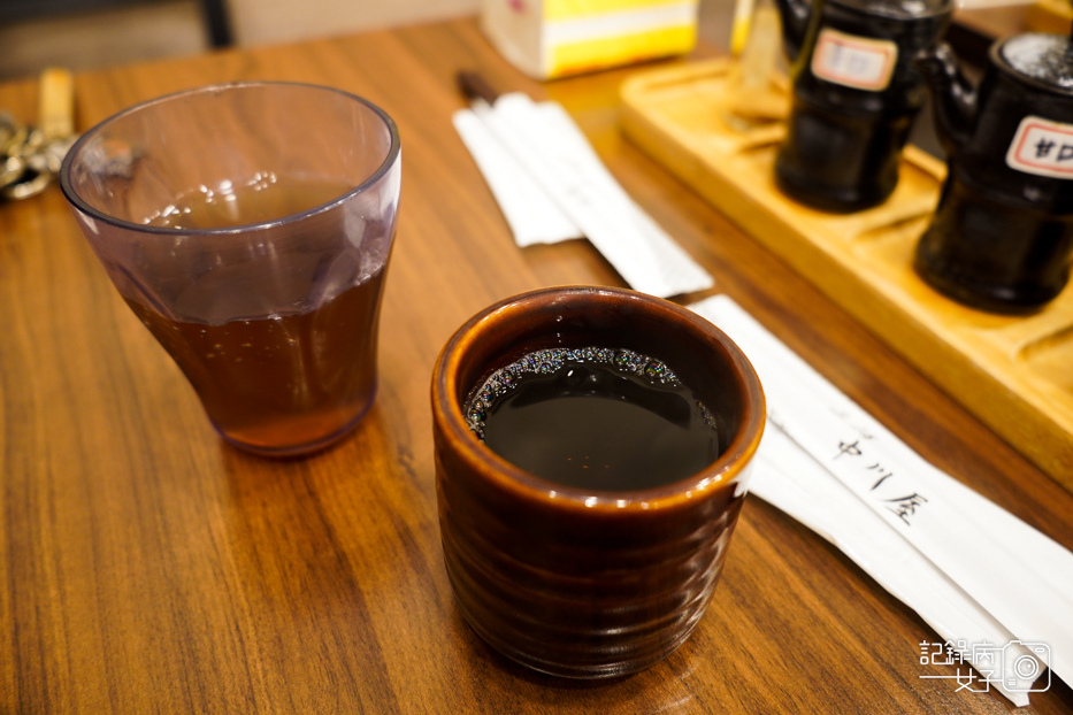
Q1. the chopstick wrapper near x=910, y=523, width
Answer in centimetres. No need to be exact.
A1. 3 cm

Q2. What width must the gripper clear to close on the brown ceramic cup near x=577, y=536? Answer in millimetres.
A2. 83 mm

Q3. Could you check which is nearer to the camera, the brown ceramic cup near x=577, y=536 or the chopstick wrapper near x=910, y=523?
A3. the brown ceramic cup

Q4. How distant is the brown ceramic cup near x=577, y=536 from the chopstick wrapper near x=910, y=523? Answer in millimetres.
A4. 116 mm

